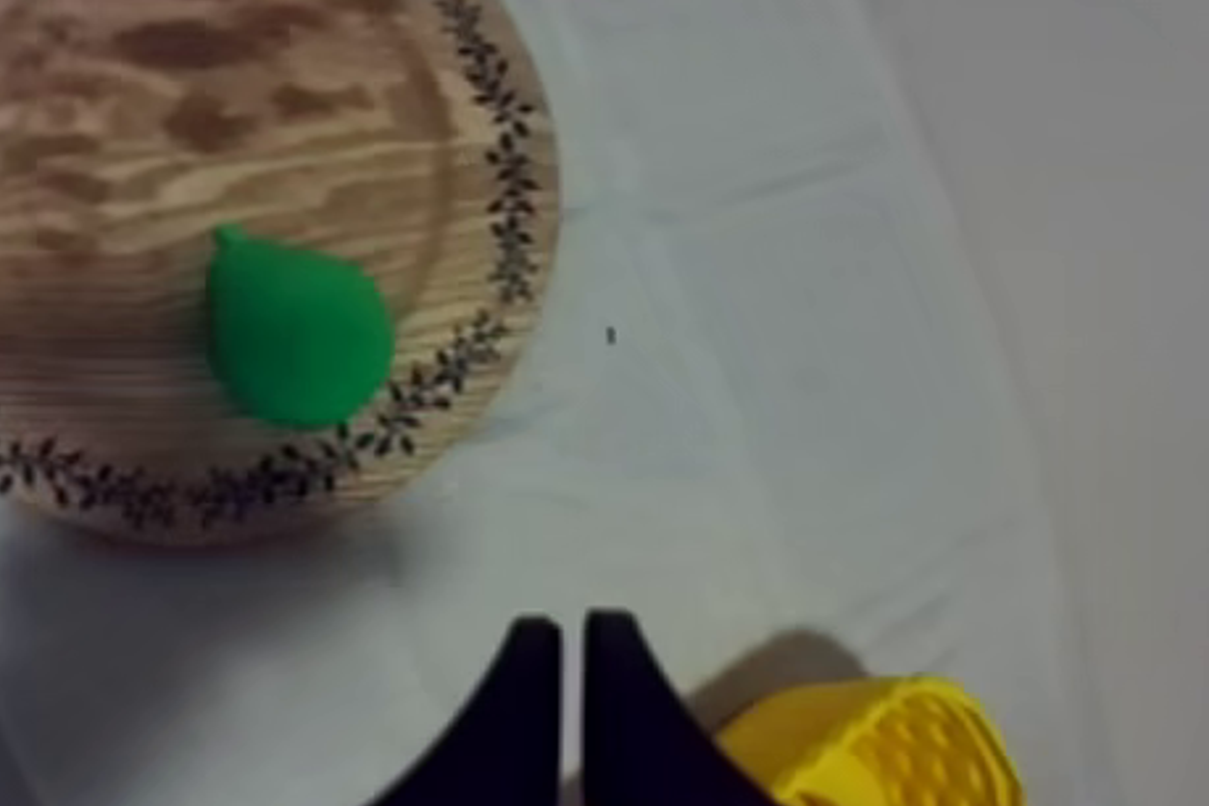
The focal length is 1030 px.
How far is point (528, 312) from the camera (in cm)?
42.2
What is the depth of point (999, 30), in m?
0.506
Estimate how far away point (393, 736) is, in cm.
38.9
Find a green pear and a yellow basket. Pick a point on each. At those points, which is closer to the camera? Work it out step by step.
Green pear: pixel (298, 309), depth: about 33.4 cm
Yellow basket: pixel (883, 794), depth: about 45.4 cm
Compare the depths: 33.4 < 45.4
Closer to the camera: green pear
